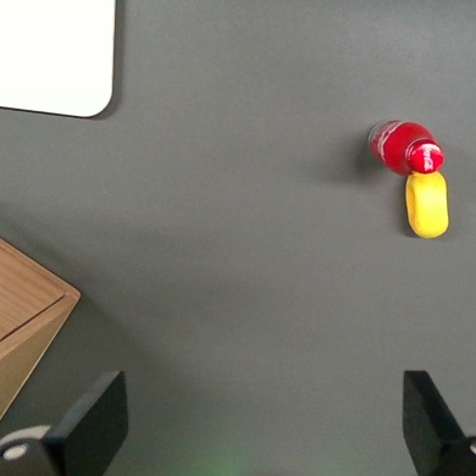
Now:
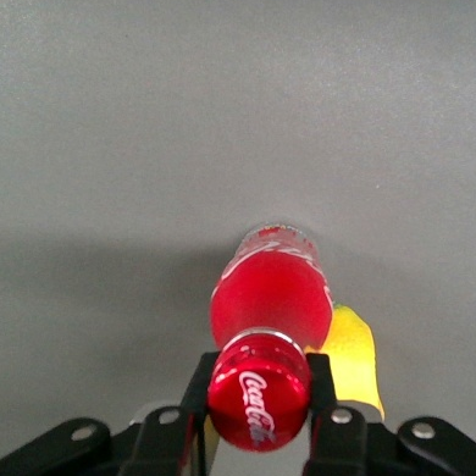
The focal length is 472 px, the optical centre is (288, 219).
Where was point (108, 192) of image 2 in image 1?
[302, 102]
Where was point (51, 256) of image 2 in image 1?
[269, 137]
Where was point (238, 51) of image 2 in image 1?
[378, 25]
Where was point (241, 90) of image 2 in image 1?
[378, 47]
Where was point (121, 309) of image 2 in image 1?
[305, 167]
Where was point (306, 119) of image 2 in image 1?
[412, 63]
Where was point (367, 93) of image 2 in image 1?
[447, 49]
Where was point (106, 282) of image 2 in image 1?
[298, 152]
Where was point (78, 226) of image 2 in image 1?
[285, 120]
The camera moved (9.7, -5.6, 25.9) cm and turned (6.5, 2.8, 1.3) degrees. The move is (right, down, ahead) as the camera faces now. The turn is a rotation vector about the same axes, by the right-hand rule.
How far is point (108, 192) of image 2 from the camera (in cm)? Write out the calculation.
Same point in image 1: (302, 102)
Lens distortion: small
Corrected for the turn = (302, 102) rotated by (-6.5, -2.8, -1.3) degrees = (277, 158)
Disparity in x = 277 - 108 = 169 px
Pixels from centre = 277 - 288 = -11 px
Depth = (focal length * move right - pixels from centre * move ahead) / disparity = (472 * 9.7 - (-11) * 25.9) / 169 = (4578.4 - (-284.9)) / 169 = 4863.3 / 169 = 28.8 cm
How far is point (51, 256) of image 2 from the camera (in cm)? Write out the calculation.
Same point in image 1: (269, 137)
Lens distortion: small
Corrected for the turn = (269, 137) rotated by (-6.5, -2.8, -1.3) degrees = (245, 192)
Disparity in x = 245 - 51 = 194 px
Pixels from centre = 245 - 288 = -43 px
Depth = (focal length * move right - pixels from centre * move ahead) / disparity = (472 * 9.7 - (-43) * 25.9) / 194 = (4578.4 - (-1113.7)) / 194 = 5692.1 / 194 = 29.3 cm
